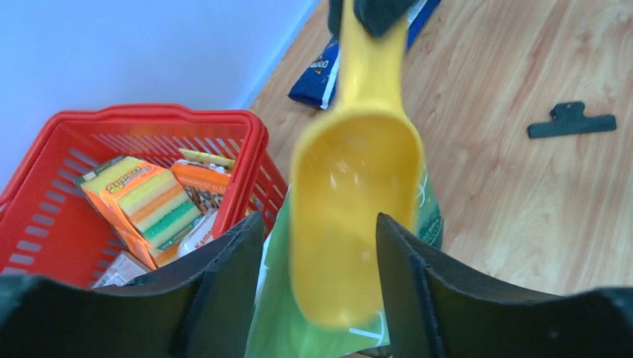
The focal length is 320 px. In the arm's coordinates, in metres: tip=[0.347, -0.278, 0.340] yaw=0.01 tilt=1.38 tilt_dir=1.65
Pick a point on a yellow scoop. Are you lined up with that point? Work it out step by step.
Yellow scoop: at (357, 156)
Spot straight below the gripper: (320, 220)
Error right in the image: about 0.022 m
Error up in the image: about 0.022 m
Image right, in the arm's axes = (cos(yaw), sin(yaw)) = (cos(0.01), sin(0.01)) = (1.000, 0.010)
Image up, in the arm's axes = (-sin(yaw), cos(yaw)) = (-0.010, 1.000)
Move = error right * image right + error up * image up = 0.022 * (1.000, 0.010) + 0.022 * (-0.010, 1.000) = (0.022, 0.022) m
New position = tip + move = (0.347, -0.278) + (0.022, 0.022) = (0.369, -0.256) m
Distance to move = sqrt(0.022^2 + 0.022^2) = 0.031 m
Lined up (within 0.02 m)? 0.031 >= 0.02, so no
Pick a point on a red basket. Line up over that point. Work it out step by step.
Red basket: at (60, 244)
Spot straight below the gripper: (320, 220)
Error right in the image: about -0.412 m
Error up in the image: about 0.064 m (measured in the arm's xy plane; from this camera angle, the point appears below the landing spot)
Image right, in the arm's axes = (cos(yaw), sin(yaw)) = (cos(0.01), sin(0.01)) = (1.000, 0.010)
Image up, in the arm's axes = (-sin(yaw), cos(yaw)) = (-0.010, 1.000)
Move = error right * image right + error up * image up = -0.412 * (1.000, 0.010) + 0.064 * (-0.010, 1.000) = (-0.413, 0.060) m
New position = tip + move = (0.347, -0.278) + (-0.413, 0.060) = (-0.066, -0.218) m
Distance to move = sqrt((-0.413)^2 + 0.060^2) = 0.417 m
Already lined up (within 0.02 m)? 0.417 >= 0.02, so no
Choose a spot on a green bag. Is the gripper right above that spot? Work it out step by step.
Green bag: at (284, 337)
Spot straight below the gripper: (320, 220)
Error right in the image: about -0.052 m
Error up in the image: about -0.047 m
Image right, in the arm's axes = (cos(yaw), sin(yaw)) = (cos(0.01), sin(0.01)) = (1.000, 0.010)
Image up, in the arm's axes = (-sin(yaw), cos(yaw)) = (-0.010, 1.000)
Move = error right * image right + error up * image up = -0.052 * (1.000, 0.010) + (-0.047) * (-0.010, 1.000) = (-0.052, -0.048) m
New position = tip + move = (0.347, -0.278) + (-0.052, -0.048) = (0.295, -0.326) m
Distance to move = sqrt((-0.052)^2 + (-0.048)^2) = 0.071 m
Lined up (within 0.02 m)? 0.071 >= 0.02, so no
